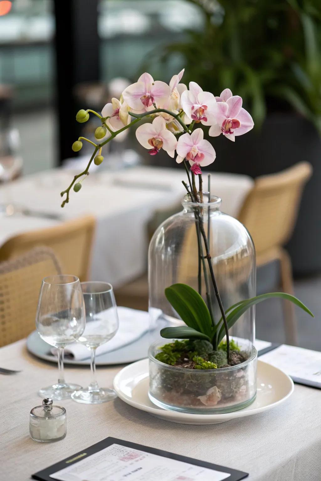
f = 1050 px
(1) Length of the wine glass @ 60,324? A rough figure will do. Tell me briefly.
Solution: Around 0.2 meters long.
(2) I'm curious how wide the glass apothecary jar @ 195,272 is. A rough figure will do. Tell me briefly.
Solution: Looks like 0.2 meters.
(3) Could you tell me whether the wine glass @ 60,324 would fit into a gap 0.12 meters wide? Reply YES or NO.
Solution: YES
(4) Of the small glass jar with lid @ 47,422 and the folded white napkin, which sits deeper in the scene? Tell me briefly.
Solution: The folded white napkin, by depth.
